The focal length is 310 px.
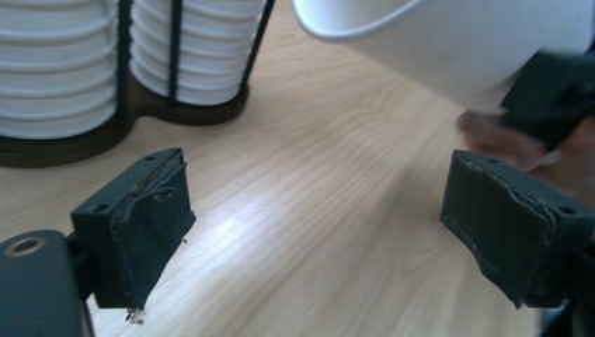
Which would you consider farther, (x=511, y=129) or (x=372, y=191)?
(x=372, y=191)

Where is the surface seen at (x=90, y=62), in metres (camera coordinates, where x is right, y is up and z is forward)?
(-0.108, 0.055, 0.158)

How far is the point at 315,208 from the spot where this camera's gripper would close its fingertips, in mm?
118

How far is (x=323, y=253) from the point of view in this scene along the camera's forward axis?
0.203 m

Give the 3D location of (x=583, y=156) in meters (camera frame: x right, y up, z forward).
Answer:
(0.159, 0.007, 0.168)

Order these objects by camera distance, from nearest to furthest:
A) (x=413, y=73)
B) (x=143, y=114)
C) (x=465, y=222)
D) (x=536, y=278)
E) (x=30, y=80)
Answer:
(x=536, y=278) → (x=465, y=222) → (x=413, y=73) → (x=30, y=80) → (x=143, y=114)

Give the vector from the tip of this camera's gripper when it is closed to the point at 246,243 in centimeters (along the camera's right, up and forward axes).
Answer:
(-4.1, -4.4, 7.5)

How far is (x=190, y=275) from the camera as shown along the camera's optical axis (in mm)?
162

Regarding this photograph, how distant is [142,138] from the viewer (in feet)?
0.691

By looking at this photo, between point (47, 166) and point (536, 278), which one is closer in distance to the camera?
point (536, 278)

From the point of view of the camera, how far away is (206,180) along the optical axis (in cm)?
20.7

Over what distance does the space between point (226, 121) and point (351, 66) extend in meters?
0.246

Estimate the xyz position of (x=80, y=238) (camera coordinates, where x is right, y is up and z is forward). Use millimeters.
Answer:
(-45, -15, 63)

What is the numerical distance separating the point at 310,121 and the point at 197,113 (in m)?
0.114

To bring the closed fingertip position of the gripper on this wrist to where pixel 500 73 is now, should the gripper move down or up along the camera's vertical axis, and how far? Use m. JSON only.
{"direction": "up", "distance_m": 0.036}

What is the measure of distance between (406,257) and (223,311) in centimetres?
13.9

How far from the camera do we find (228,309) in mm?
157

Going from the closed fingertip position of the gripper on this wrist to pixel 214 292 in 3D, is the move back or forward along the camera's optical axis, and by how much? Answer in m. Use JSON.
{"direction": "forward", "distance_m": 0.049}

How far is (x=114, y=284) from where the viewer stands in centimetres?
6.7

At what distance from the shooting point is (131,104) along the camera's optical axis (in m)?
0.211

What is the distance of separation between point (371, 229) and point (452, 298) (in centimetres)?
7.4

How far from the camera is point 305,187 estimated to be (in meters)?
0.237

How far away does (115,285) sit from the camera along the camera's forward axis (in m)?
0.067

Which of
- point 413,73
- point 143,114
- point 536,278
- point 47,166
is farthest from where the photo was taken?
point 143,114

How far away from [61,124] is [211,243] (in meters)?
0.106

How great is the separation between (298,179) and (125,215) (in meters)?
0.178

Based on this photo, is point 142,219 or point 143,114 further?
point 143,114
